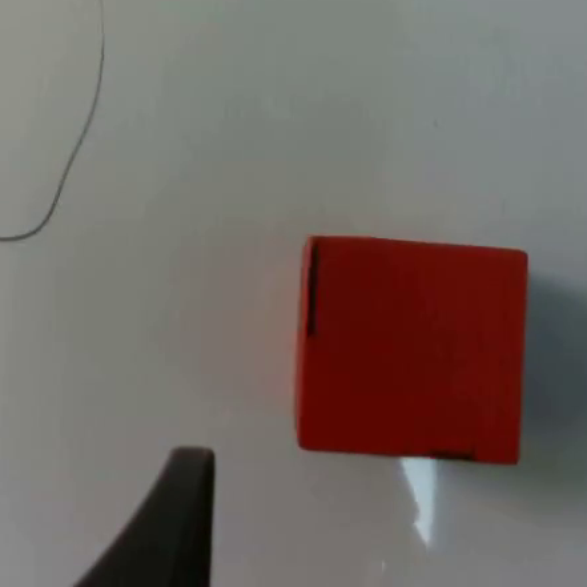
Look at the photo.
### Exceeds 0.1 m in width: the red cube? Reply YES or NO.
NO

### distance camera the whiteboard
It's about 0.247 m away.

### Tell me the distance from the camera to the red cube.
0.187 m, roughly.

